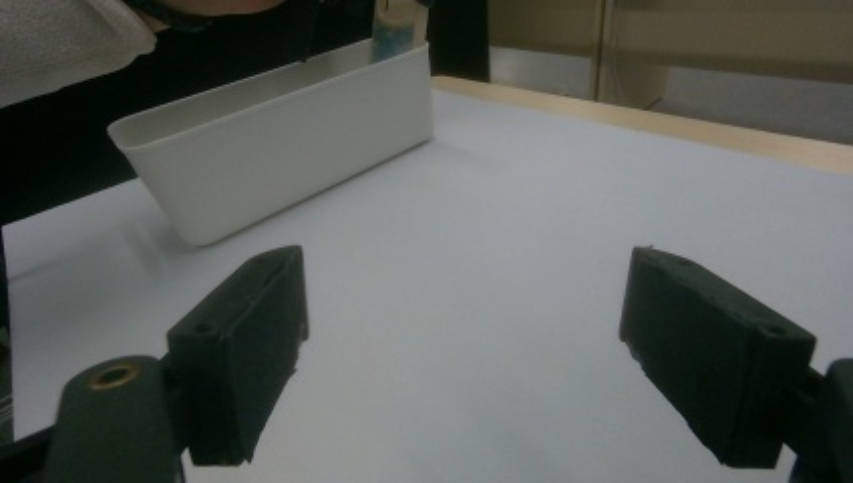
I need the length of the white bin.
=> 9.9 inches
